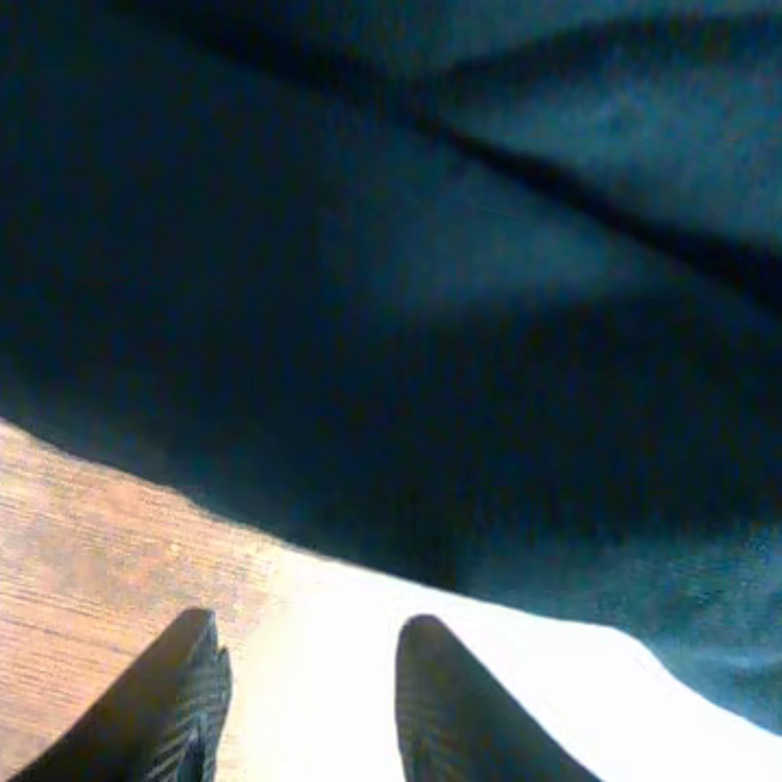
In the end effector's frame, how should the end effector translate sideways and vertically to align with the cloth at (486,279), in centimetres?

It's 3 cm right and 4 cm up.

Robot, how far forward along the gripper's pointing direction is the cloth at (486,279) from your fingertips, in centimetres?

About 3 cm, forward only.

